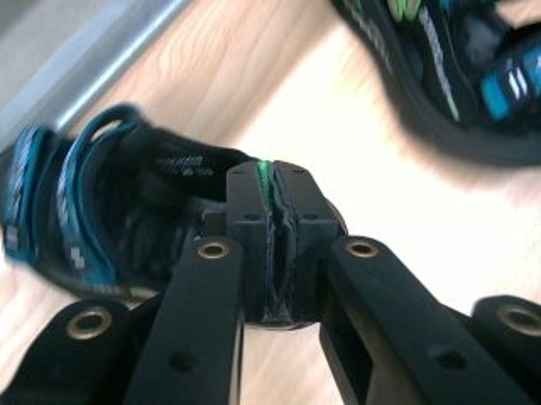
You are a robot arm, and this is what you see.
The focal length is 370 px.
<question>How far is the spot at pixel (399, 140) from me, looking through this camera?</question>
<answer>Looks like 232 mm.</answer>
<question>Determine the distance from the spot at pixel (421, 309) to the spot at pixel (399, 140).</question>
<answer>Looks like 185 mm.</answer>
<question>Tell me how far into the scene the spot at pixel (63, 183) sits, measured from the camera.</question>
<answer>Roughly 147 mm from the viewpoint.</answer>
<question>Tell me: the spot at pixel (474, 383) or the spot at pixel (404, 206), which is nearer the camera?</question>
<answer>The spot at pixel (474, 383) sits closer.</answer>
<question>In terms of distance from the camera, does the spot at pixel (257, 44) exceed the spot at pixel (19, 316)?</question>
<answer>yes</answer>
